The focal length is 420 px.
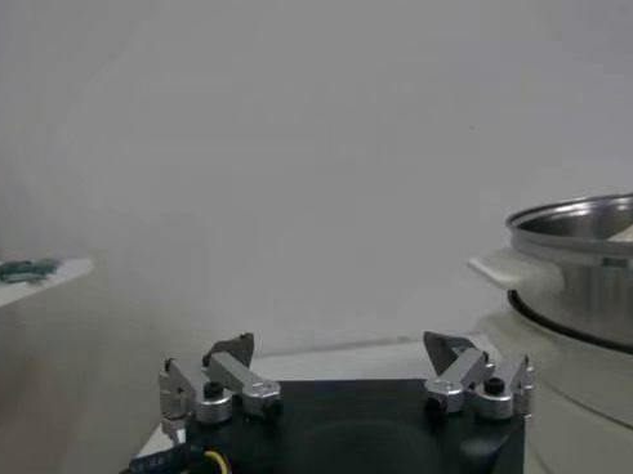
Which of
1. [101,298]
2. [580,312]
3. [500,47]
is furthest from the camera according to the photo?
[101,298]

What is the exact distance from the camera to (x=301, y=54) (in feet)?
2.045

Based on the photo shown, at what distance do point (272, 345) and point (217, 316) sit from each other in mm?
105

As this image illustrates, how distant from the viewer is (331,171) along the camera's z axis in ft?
2.142

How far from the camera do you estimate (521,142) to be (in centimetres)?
62.8

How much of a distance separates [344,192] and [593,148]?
1.231 ft

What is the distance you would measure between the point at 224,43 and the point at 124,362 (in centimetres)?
55.3

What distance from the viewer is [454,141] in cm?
63.4

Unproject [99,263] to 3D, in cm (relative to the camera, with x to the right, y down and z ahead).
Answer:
(-36.0, 4.4, 70.2)

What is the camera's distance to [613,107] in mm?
611

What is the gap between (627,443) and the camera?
0.279 m

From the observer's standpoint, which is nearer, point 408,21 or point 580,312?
point 580,312

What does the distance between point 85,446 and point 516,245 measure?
2.669 ft

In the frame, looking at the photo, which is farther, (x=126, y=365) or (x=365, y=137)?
(x=126, y=365)

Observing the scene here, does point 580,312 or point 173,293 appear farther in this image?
point 173,293

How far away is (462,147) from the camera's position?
635mm

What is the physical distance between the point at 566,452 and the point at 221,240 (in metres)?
0.525

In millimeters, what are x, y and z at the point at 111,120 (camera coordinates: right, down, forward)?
(-318, -181, 657)

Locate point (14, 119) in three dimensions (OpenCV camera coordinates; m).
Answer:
(-0.476, -0.186, 0.666)

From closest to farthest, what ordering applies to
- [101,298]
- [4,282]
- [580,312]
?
[580,312] < [4,282] < [101,298]

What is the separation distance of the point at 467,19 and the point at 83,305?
2.481 feet

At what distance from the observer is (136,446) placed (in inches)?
30.00

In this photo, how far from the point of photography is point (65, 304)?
2.360 feet
